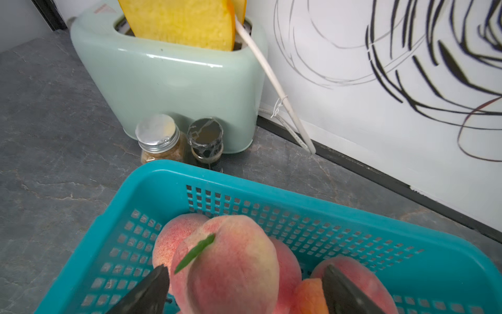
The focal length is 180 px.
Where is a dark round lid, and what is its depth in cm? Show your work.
Pixel: (204, 134)
Opposite edges: (187, 135), (222, 133)
Apparent size = √((222 − 187)² + (135 − 133)²) = 35 px
Actual size ≈ 4.0 cm
Distance from the camera = focal length × actual size / apparent size = 180 × 4.0 / 35 = 20.6 cm
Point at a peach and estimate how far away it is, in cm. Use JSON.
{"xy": [290, 272], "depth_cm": 17.4}
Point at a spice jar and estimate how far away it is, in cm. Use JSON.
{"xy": [161, 139], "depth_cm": 18.3}
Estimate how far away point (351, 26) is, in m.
0.247
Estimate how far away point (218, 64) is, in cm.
18.4
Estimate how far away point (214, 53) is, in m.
0.184
